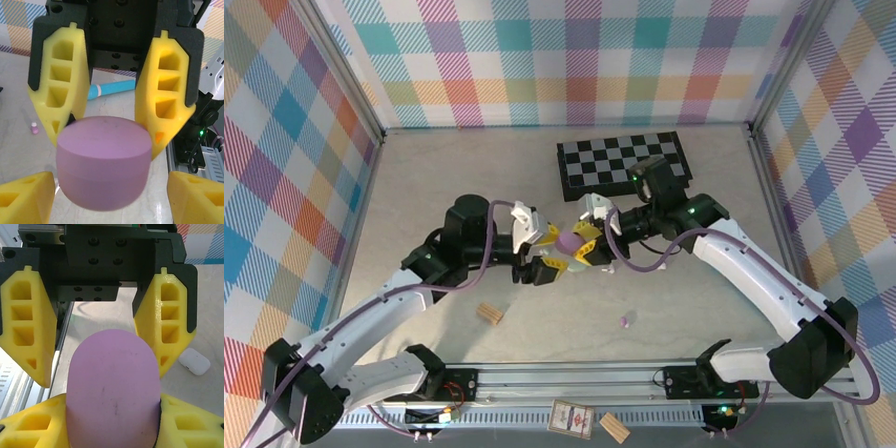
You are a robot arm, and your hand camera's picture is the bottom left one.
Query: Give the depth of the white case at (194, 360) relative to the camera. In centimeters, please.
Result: Somewhere near 38.1 centimeters.
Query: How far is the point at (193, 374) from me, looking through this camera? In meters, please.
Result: Depth: 0.384 meters.
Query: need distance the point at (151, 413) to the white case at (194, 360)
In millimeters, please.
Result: I'd say 343 millimeters.
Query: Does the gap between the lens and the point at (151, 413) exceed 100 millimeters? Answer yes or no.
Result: no
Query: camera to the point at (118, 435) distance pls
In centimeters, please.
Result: Looks like 7.2 centimeters.
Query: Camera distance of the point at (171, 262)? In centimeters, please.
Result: 10.5 centimeters, roughly.
